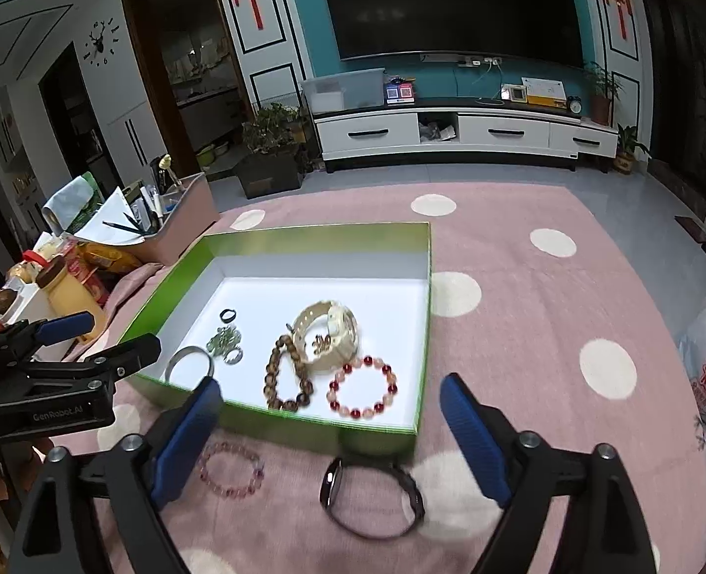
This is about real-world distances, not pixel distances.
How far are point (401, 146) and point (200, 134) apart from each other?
228.1cm

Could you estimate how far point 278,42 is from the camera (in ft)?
4.896

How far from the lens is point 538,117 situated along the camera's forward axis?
1356 millimetres

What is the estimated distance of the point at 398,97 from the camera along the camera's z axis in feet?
5.048

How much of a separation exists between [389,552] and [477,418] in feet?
0.474

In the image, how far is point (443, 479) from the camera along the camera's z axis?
0.578ft

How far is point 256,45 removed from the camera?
150.5 cm

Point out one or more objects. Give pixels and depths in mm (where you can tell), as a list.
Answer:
- green-walled box (282, 422): 167 mm
- silver bangle (188, 363)
- brown bead bracelet (285, 375)
- purple bead bracelet (231, 470)
- red bead bracelet (362, 387)
- black watch (371, 496): 176 mm

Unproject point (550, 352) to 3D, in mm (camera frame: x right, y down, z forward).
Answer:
(183, 58, 234)

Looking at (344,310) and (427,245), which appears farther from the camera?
(427,245)

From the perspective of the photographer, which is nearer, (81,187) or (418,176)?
(81,187)

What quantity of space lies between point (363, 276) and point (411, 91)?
1671 mm

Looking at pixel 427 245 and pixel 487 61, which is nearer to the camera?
pixel 427 245

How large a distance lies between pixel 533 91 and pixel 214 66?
3.634 m

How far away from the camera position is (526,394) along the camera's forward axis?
0.211 meters

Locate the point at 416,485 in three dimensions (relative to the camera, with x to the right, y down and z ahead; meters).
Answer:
(0.043, 0.126, 0.162)

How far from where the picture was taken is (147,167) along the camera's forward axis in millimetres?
2222

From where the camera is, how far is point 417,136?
1608mm
